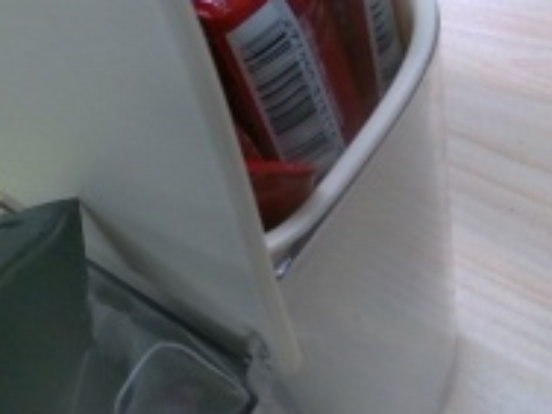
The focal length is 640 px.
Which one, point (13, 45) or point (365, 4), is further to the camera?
point (365, 4)

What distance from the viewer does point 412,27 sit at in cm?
11.2

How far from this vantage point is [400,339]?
141mm

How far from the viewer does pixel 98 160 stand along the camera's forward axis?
84 mm

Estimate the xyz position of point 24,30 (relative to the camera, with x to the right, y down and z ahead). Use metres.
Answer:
(-0.029, -0.020, 0.074)

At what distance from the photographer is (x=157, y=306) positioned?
0.359ft

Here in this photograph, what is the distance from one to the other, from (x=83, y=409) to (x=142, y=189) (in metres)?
0.050

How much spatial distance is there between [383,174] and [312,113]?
1.7 centimetres

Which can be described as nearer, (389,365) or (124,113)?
(124,113)

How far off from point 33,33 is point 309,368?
0.210 ft

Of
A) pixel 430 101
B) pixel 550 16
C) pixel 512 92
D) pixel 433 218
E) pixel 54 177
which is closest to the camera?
pixel 54 177

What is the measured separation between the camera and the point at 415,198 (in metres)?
0.117

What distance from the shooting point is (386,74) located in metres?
0.116

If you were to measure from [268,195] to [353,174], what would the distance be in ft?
0.041

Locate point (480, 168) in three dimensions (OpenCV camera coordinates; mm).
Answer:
(82, -15, 251)

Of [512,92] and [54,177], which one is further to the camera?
[512,92]

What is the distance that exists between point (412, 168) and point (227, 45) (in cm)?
3.9

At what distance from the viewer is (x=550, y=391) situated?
0.635 feet

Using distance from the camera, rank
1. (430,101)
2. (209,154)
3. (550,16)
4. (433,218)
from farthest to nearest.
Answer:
1. (550,16)
2. (433,218)
3. (430,101)
4. (209,154)

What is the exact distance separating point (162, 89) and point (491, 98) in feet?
0.772

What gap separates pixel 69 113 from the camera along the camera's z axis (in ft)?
0.266

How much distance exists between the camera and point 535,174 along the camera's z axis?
242 mm

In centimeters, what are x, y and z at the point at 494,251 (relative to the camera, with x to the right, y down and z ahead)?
(7.9, 1.6, 22.7)
